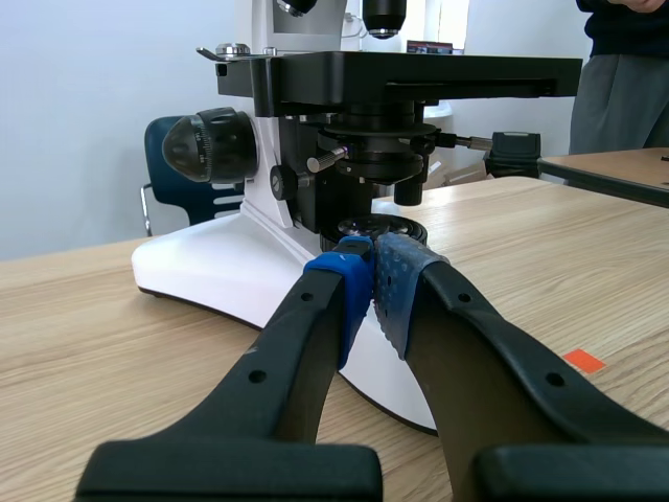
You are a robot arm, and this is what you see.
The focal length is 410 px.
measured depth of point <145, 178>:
109.8cm
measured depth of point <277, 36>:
26.1cm
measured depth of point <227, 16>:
108.8cm
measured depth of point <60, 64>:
92.1cm
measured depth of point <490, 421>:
7.6cm
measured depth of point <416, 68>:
14.5cm
